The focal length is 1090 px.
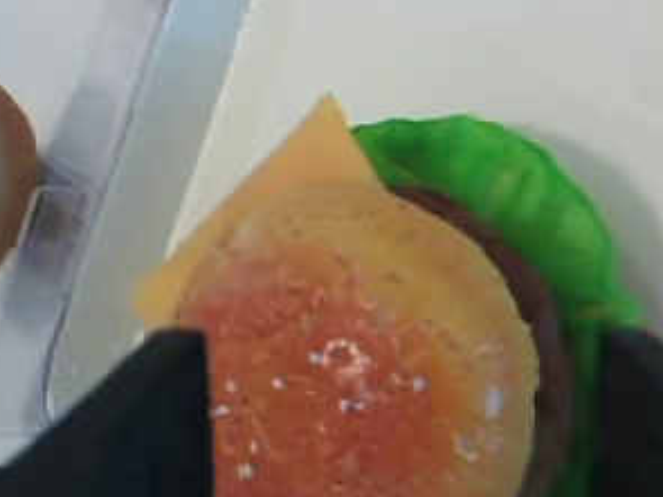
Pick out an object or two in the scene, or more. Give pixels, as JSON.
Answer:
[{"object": "clear rack", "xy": [138, 10]}]

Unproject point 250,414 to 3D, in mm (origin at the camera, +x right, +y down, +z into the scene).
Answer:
(-15, 32, 214)

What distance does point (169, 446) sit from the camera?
10.5 centimetres

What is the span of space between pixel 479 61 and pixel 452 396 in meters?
0.120

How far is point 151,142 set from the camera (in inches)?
13.33

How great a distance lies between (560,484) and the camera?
0.238 meters

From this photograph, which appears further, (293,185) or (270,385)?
(293,185)

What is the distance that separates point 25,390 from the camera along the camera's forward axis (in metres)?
0.405

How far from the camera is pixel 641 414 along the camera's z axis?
0.327ft

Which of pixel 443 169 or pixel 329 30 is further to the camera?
pixel 329 30

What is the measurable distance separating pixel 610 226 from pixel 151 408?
0.189m

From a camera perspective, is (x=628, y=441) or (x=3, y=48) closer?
(x=628, y=441)

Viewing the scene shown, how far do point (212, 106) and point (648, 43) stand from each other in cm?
14.1

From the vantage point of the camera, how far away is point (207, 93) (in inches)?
13.46

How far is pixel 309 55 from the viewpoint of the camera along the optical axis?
32.4cm

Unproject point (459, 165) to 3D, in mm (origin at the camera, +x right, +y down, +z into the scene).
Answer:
(31, -20, 264)

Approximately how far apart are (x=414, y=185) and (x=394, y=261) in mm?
55

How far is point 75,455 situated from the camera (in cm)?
9.2
